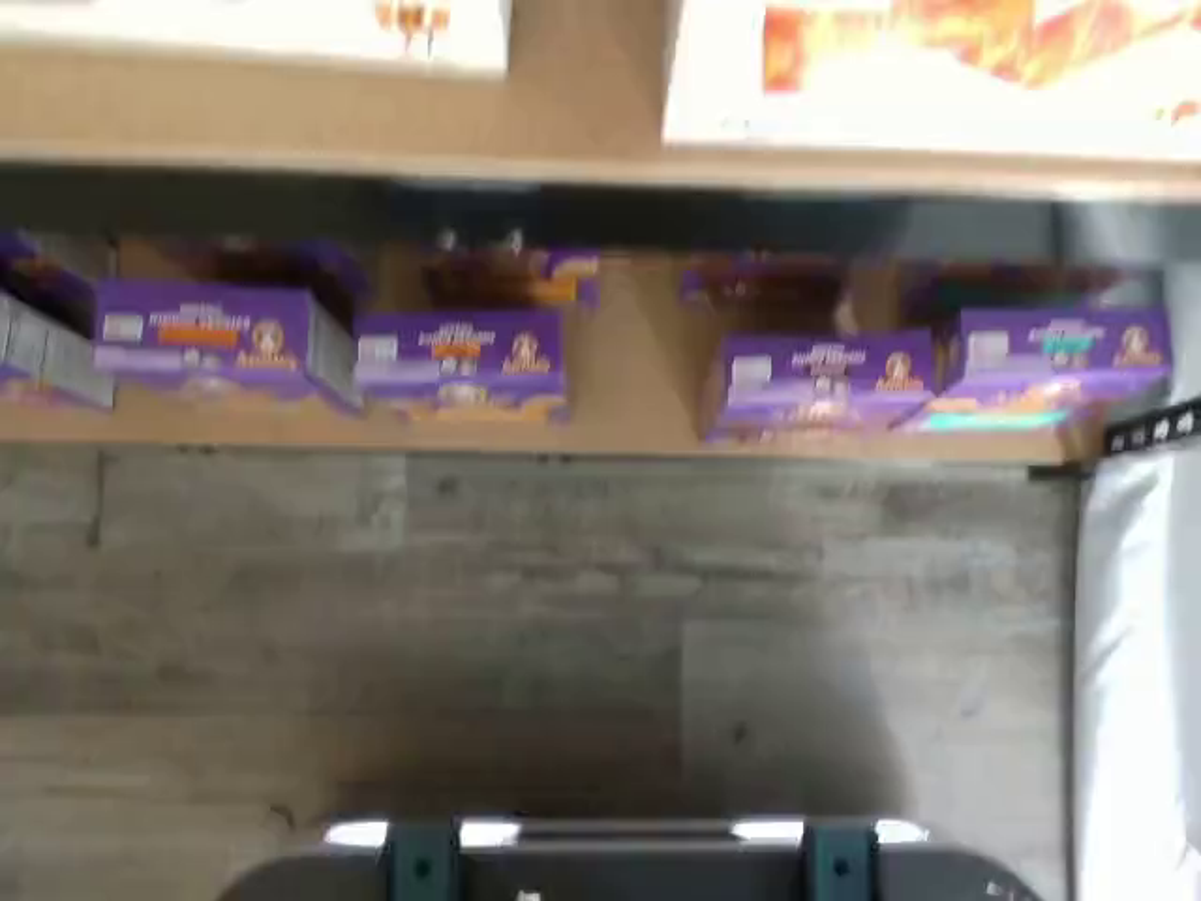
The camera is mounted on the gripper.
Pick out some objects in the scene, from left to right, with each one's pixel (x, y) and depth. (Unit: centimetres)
1. purple box: [42, 361]; 81.1 cm
2. purple box: [57, 276]; 86.2 cm
3. purple box: [192, 340]; 73.7 cm
4. purple box: [500, 366]; 73.9 cm
5. purple box: [558, 278]; 85.8 cm
6. purple box: [708, 278]; 85.5 cm
7. purple box: [759, 387]; 74.2 cm
8. purple box: [1006, 368]; 75.0 cm
9. white orange box: [1121, 79]; 25.1 cm

